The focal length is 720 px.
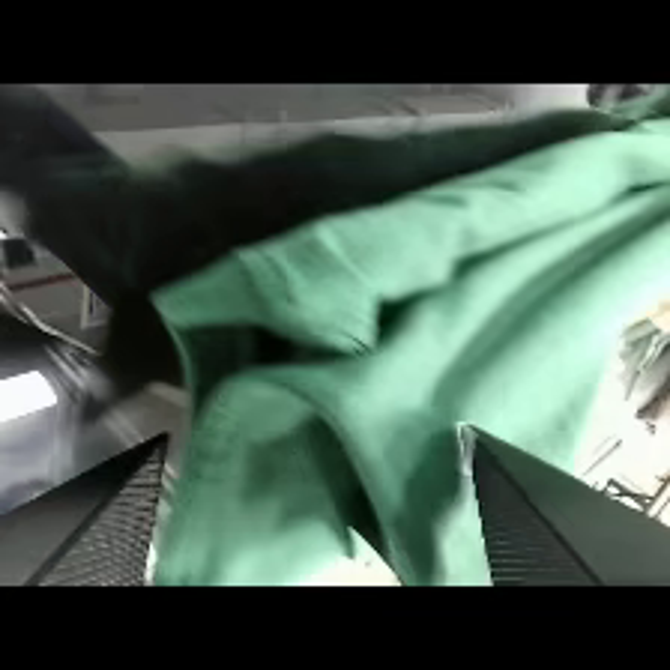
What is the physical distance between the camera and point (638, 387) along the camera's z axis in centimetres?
86.3

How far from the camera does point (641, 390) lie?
87.3 cm

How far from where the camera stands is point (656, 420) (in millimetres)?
977
